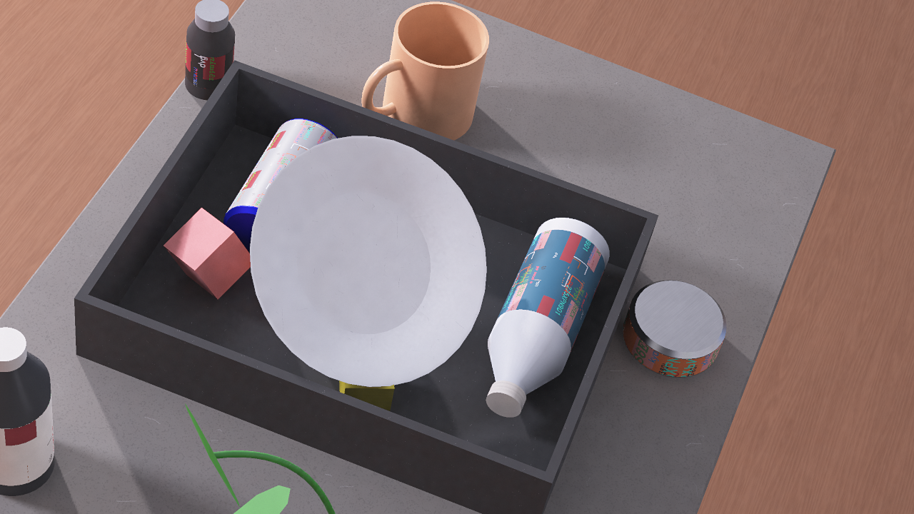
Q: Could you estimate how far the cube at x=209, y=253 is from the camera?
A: 4.8 feet.
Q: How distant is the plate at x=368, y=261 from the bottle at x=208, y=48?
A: 0.9 feet.
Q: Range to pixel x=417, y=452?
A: 4.6 feet.
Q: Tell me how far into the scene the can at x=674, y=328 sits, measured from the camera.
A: 5.0 feet.
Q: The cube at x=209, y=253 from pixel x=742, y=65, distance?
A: 5.7 feet.
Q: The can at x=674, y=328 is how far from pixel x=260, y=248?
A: 1.2 feet.
